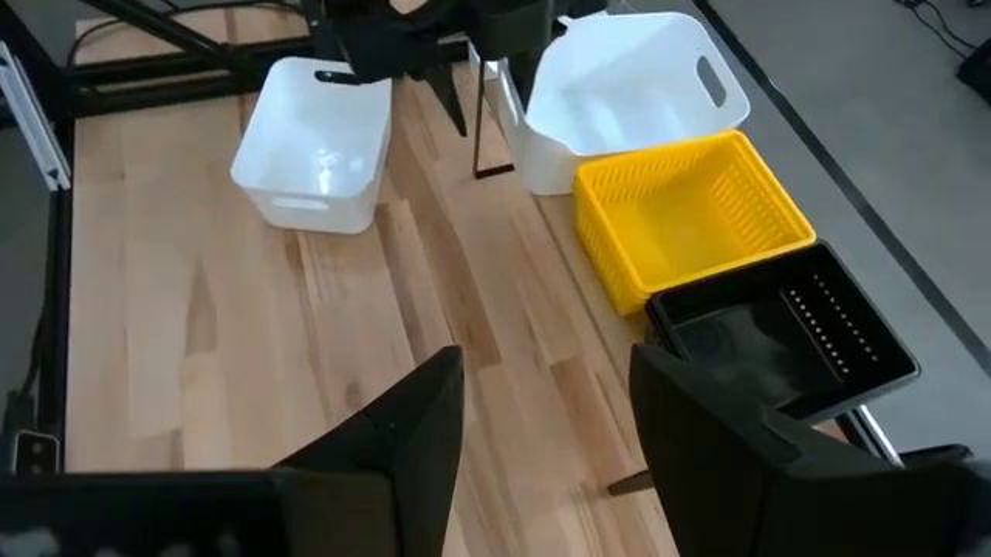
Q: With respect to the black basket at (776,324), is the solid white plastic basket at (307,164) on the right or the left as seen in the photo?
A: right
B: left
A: B
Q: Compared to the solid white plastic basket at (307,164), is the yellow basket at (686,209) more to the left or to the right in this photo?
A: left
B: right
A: B
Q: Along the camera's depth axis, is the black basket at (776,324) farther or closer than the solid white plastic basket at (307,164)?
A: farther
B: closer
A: B
